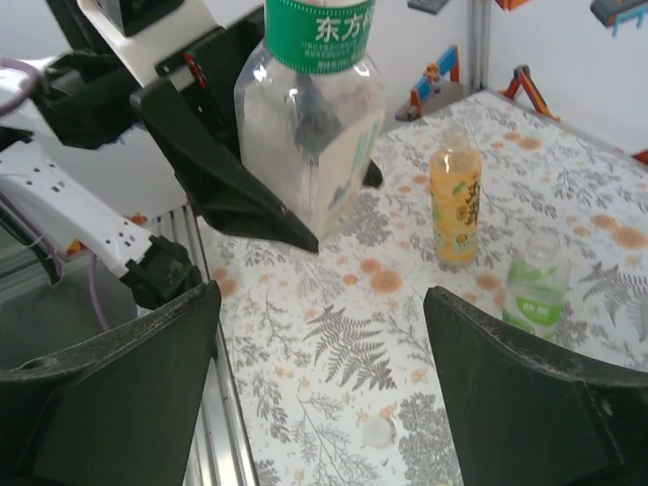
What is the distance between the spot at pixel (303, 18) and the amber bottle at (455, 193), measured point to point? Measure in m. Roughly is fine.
0.39 meters
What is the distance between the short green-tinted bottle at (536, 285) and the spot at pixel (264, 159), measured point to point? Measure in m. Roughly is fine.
0.33 meters
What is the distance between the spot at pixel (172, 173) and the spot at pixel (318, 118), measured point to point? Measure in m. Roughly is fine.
0.74 meters
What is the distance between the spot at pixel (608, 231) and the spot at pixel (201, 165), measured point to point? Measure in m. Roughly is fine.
0.58 meters
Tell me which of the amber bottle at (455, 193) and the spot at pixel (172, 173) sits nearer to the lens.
The amber bottle at (455, 193)
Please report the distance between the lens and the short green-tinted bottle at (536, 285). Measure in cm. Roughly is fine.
40 centimeters
